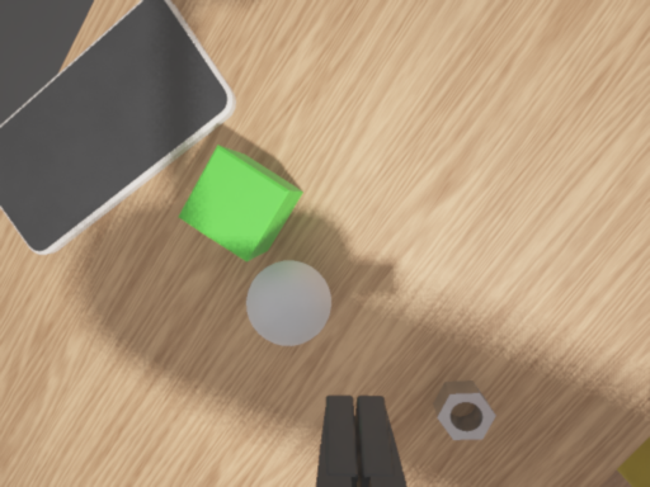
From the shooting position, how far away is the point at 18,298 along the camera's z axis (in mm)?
231

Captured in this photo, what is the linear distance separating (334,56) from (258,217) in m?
0.096

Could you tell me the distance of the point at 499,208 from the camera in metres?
0.190

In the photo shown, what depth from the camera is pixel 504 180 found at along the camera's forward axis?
18.8 cm

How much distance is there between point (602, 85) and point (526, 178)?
0.055 m

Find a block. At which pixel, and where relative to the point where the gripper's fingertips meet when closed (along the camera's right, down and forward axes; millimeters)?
[240, 203], offset (-48, -74, 46)

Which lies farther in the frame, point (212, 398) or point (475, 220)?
point (212, 398)

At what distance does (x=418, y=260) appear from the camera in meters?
0.198

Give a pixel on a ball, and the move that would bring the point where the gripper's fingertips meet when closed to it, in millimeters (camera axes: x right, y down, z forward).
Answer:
[288,303], offset (-26, -28, 46)

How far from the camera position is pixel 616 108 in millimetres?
178

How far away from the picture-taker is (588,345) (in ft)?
0.634

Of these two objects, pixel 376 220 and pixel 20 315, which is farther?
pixel 20 315

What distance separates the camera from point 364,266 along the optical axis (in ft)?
0.664

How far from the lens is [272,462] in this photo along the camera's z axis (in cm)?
22.4

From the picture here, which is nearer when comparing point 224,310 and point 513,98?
point 513,98

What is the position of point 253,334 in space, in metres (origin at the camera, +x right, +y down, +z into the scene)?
(-0.042, 0.053, 0.215)

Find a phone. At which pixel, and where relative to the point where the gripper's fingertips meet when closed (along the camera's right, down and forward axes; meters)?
(108, 124), offset (-0.128, -0.121, 0.081)

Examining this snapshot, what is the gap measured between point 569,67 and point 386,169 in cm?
9.9

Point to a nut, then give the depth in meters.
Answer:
(469, 421), 0.200 meters

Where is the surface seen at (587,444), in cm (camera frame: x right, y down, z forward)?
(14.3, 11.0, 20.0)

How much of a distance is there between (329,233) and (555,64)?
5.49 inches
